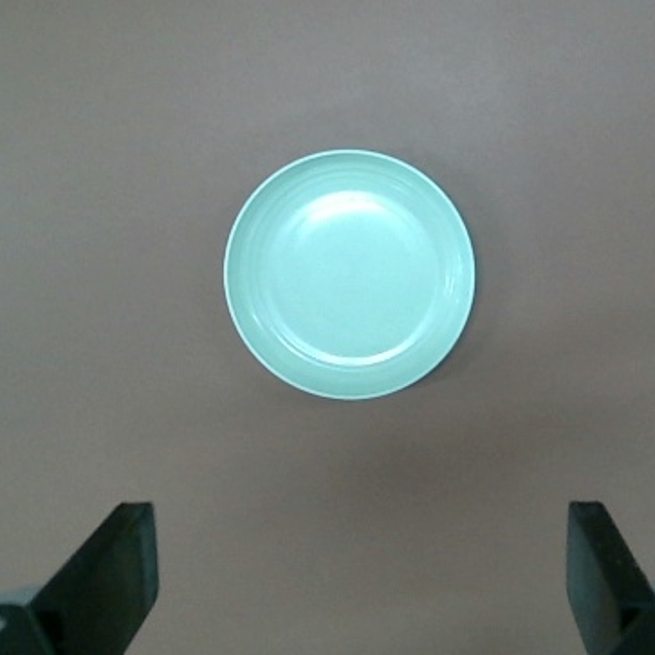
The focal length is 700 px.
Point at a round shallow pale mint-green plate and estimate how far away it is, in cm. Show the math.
Location: (349, 262)
Edges: (224, 274), (473, 274)
Apparent span = 473 - 224 = 249 px
Real span ≈ 19.6 cm
Distance = focal length · real span / apparent span = 700 · 19.6 / 249 = 55.1 cm
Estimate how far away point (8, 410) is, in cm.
58.9
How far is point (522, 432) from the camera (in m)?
0.58
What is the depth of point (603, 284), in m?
0.57
